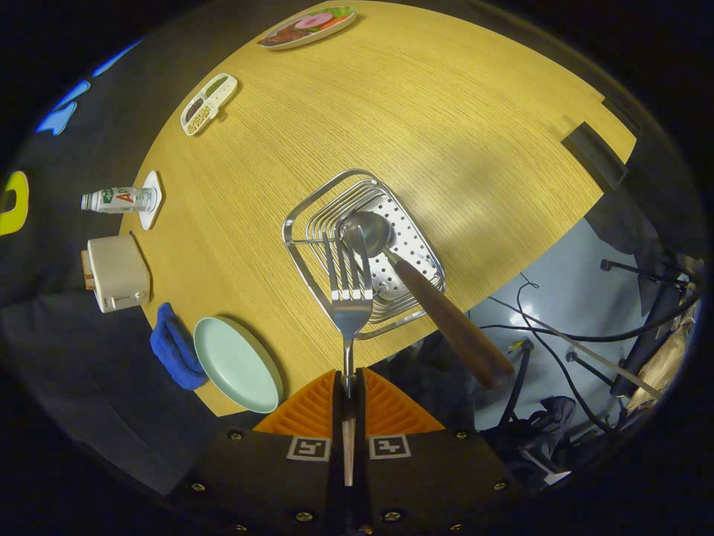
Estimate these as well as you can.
From the look of it, the oak-grain counter at (449,112) is 19.3 cm from the camera.
Of the spot at pixel (337,167) and the blue cloth at (174,348), the one nearer the lens is the spot at pixel (337,167).
Between the spot at pixel (192,404) and the spot at pixel (214,405), the one lying at greater depth is the spot at pixel (192,404).
The camera is separated from the spot at pixel (227,234) by 32.3 cm.
Looking through the camera, the spot at pixel (387,132) is about 22.2 cm away.
Between the spot at pixel (163,253) and the spot at pixel (442,214), the lens is nearest to the spot at pixel (442,214).
Measured in 3D, the distance from the blue cloth at (174,348) to the oak-grain counter at (449,112) is 61.5 cm.
